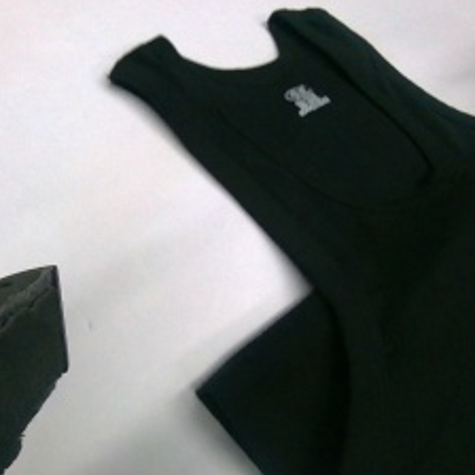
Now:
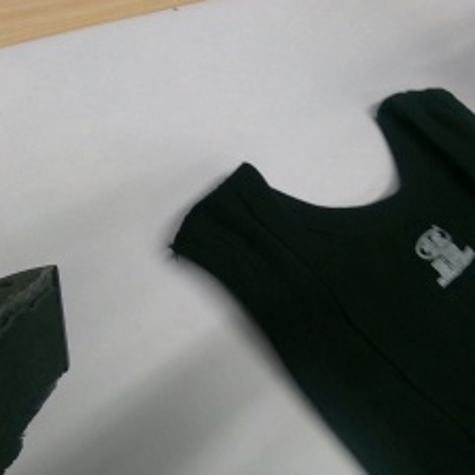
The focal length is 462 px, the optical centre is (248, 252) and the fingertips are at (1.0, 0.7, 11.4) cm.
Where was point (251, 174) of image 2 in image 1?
[165, 44]
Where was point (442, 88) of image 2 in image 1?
[319, 7]
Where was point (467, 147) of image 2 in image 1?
[334, 42]
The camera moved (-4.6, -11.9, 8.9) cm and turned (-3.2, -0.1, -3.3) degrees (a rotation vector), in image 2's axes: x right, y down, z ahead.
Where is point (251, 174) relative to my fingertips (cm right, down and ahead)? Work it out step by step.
In image 1: (165, 44)
Lens distortion: small
Corrected for the turn = (165, 44) rotated by (3.2, 0.1, 3.3) degrees = (177, 8)
Parallax in y = 8 - 174 = -166 px
Pixels from centre = 8 - 252 = -244 px
Depth = (focal length × move down - pixels from centre × move ahead) / parallax = (462 × (-11.9) - (-244) × 8.9) / (-166) = (-5497.8 - (-2171.6)) / (-166) = -3326.2 / (-166) = 20.0 cm
Right of the camera = (x - centre x) × depth / focal length = (251 - 248) × 20.0 / 462 = 0.1 cm
Down from the camera = (y - centre y) × depth / focal length = (174 - 252) × 20.0 / 462 = -3.4 cm
From the fingertips = (right, down, depth) - fingertips = (0.1, -3.4, 20.0) - (1.0, 0.7, 11.4) = (-0.9, -4.1, 8.6) cm
If I closed now, would that point be between the fingertips? no
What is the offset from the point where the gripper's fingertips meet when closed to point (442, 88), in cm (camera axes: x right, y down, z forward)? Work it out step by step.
In image 1: (319, 7)
Lens distortion: small
Corrected for the turn = (319, 7) rotated by (3.2, 0.1, 3.3) degrees = (337, -22)
Parallax in y = -22 - 88 = -110 px
Pixels from centre = -22 - 252 = -274 px
Depth = (focal length × move down - pixels from centre × move ahead) / parallax = (462 × (-11.9) - (-274) × 8.9) / (-110) = (-5497.8 - (-2438.6)) / (-110) = -3059.2 / (-110) = 27.8 cm
Right of the camera ≈ 11.8 cm
Down from the camera ≈ -10.0 cm
From the fingertips = (right, down, depth) - fingertips = (11.8, -10.0, 27.8) - (1.0, 0.7, 11.4) = (10.8, -10.7, 16.4) cm
If I closed now, would that point be between the fingertips? no
